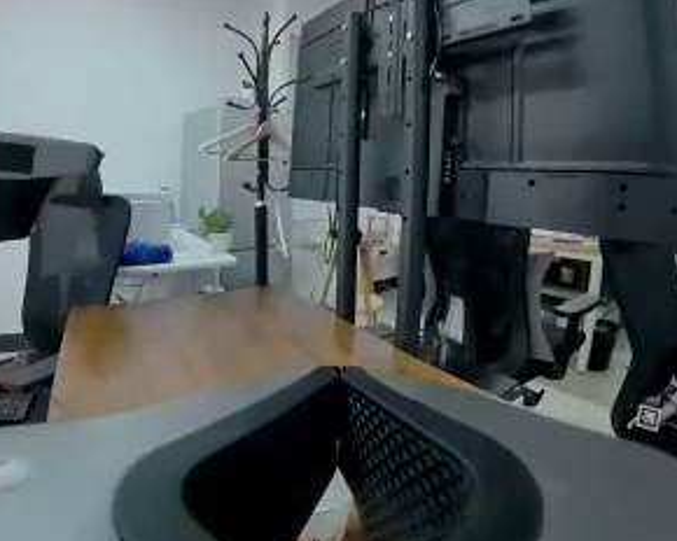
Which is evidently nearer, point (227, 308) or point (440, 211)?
point (440, 211)

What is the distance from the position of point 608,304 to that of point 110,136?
3.17 m

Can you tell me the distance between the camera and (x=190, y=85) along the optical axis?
6.547ft

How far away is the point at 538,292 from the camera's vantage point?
1048 millimetres

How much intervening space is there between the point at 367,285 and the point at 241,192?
0.96 meters

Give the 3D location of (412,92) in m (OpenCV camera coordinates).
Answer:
(0.137, -0.327, 0.583)

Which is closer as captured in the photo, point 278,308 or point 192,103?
point 278,308

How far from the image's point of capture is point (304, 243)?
2468 mm

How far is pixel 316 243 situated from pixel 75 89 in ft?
6.12

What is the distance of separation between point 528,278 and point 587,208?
59.0 cm

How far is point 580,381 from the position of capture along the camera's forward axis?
1.68m

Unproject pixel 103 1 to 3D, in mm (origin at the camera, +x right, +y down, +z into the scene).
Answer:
(-1509, -1612, 1556)

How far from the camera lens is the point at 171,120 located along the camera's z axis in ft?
6.52

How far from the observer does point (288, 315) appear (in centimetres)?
85.9

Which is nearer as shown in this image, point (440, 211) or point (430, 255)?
point (440, 211)

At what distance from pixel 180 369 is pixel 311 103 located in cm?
90.2

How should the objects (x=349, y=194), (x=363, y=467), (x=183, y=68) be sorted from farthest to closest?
1. (x=183, y=68)
2. (x=349, y=194)
3. (x=363, y=467)

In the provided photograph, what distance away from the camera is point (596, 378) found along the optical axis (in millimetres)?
1684

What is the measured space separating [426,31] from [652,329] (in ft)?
3.24

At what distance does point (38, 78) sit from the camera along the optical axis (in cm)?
148.2

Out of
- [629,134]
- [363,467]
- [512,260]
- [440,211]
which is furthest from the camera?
[512,260]

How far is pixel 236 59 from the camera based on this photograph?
6.962 ft

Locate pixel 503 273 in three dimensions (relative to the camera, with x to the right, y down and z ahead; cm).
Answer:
(52.3, 2.2, 106.2)
